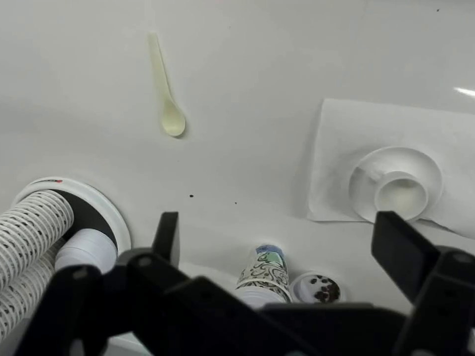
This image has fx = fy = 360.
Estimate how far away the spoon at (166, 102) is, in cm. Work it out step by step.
Actual span ≈ 12.7 cm
Endpoints: (149, 52), (178, 137)
Apparent span = √((178 - 149)² + (137 - 52)²) = 90 px
Distance = focal length × actual span / apparent span = 360 × 12.7 / 90 = 50.8 cm
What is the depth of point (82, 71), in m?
0.546
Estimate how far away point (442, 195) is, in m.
0.494
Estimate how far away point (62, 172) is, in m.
0.630
